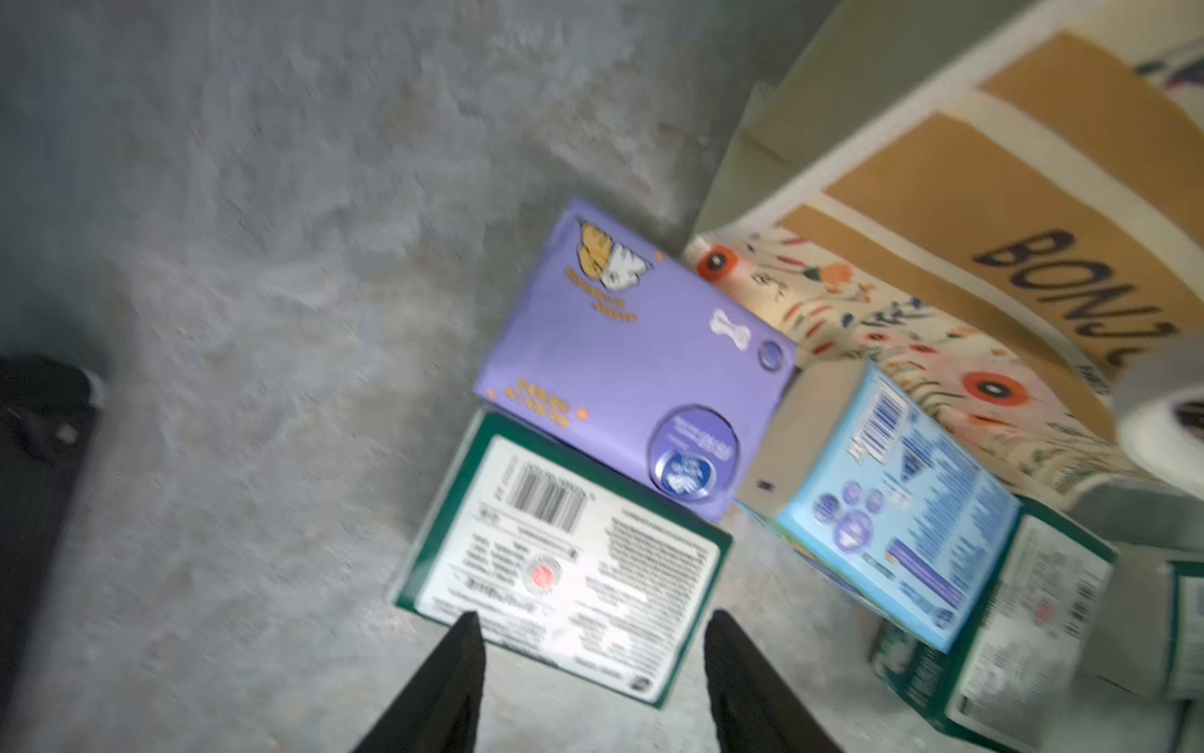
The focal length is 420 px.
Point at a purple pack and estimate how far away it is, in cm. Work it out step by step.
Pixel: (629, 359)
Edges: (523, 293), (767, 426)
Apparent span = sqrt((767 - 523)^2 + (426 - 293)^2) = 278 px
Actual span: about 13.2 cm
Depth = focal length * actual span / apparent span = 420 * 13.2 / 278 = 19.9 cm
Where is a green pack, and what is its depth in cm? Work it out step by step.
Pixel: (554, 547)
Edges: (435, 503), (699, 615)
Apparent span = sqrt((699 - 435)^2 + (615 - 503)^2) = 287 px
Actual span: about 13.5 cm
Depth = focal length * actual span / apparent span = 420 * 13.5 / 287 = 19.8 cm
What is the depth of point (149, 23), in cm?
20.6
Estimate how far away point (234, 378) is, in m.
0.21
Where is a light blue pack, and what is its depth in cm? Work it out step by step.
Pixel: (863, 482)
Edges: (825, 572), (943, 429)
Apparent span = sqrt((943 - 825)^2 + (572 - 429)^2) = 185 px
Actual span: about 10.0 cm
Depth = focal length * actual span / apparent span = 420 * 10.0 / 185 = 22.7 cm
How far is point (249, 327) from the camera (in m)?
0.22
